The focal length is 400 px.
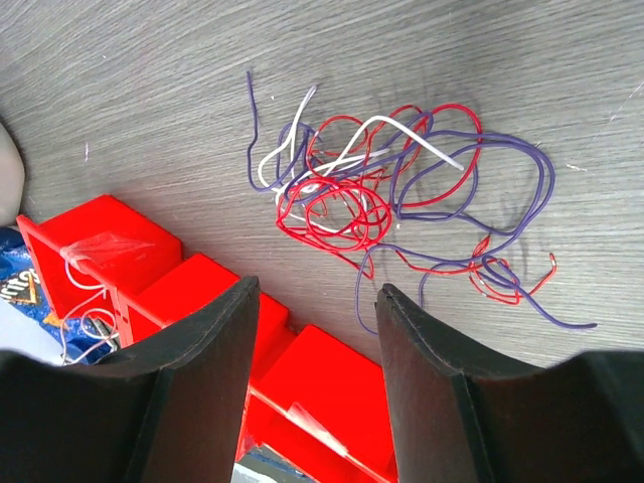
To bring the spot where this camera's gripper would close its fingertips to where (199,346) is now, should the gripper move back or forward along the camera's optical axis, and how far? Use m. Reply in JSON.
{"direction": "back", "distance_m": 0.066}

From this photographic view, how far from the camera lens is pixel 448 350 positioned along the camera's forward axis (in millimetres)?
82

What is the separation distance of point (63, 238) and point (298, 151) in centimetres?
22.1

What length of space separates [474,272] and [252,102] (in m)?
0.168

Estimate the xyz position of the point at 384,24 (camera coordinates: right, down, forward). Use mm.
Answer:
(29, -102, 185)

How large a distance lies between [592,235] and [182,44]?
25.8 cm

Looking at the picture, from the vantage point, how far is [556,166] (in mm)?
178

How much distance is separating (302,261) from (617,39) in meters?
0.216

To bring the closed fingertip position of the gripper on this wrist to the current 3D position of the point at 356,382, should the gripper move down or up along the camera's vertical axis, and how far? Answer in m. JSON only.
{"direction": "down", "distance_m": 0.088}

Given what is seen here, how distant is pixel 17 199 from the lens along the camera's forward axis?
47.6 centimetres

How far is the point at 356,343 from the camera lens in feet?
1.023

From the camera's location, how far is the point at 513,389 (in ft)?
0.147

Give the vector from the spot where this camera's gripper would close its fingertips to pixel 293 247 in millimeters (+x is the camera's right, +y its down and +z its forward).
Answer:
(-20, -14, 143)

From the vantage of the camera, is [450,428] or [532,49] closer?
[450,428]

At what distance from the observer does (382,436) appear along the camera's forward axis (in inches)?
10.51

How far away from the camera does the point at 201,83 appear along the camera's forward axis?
0.845ft

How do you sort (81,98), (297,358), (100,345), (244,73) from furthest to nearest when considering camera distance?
(100,345) > (81,98) > (297,358) > (244,73)

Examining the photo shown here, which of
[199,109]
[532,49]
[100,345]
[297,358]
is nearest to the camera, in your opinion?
[532,49]

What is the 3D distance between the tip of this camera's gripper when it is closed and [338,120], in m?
0.113

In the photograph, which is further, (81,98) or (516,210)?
(81,98)

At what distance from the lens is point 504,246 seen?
200mm

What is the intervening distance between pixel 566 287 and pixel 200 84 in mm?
250

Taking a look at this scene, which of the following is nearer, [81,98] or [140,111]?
[140,111]

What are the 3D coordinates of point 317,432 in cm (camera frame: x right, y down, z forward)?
(-0.4, 12.2, 25.1)

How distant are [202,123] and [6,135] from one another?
295 mm

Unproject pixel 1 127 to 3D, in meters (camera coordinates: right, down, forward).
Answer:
(-0.343, -0.121, 0.416)

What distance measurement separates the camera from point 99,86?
312mm
